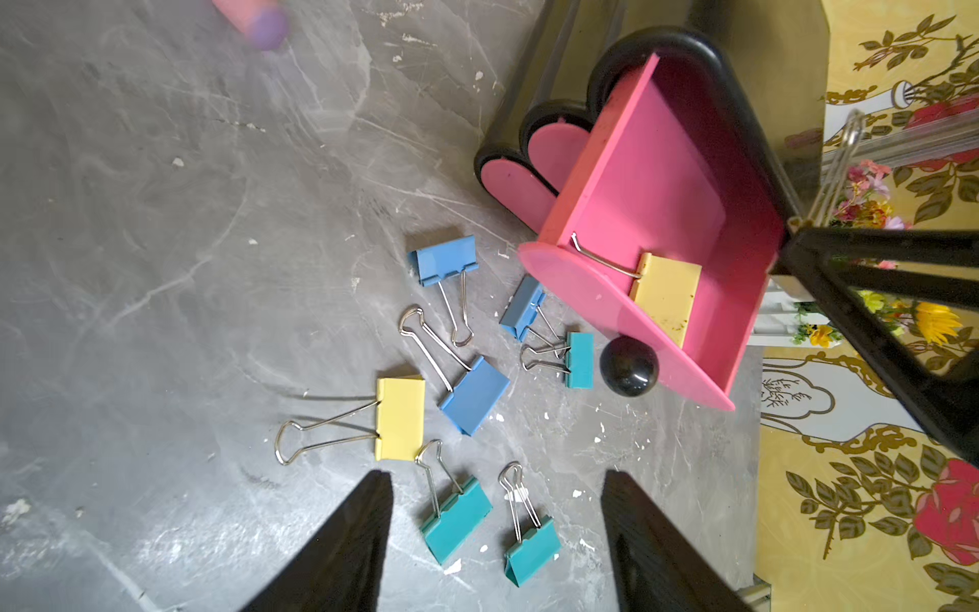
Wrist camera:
Q: Keeping the teal clip seen at column 457, row 517 visible while masking the black knob seen at column 627, row 364, from which side of the image should a card slide in: left or right?
A: Right
Q: In a top-to-bottom list of what's in the photo, would the teal clip seen at column 457, row 517 be placed after the black knob seen at column 627, row 364?
A: Yes
Q: Which way does the black knob seen at column 627, row 364 slide in the picture if it's pulled toward the teal clip seen at column 457, row 517, right or left?
A: Left
Q: With pixel rows counted downward from the top edge, which has the larger row number, the teal clip seen at column 457, row 517 or the black knob seen at column 627, row 364?
A: The teal clip
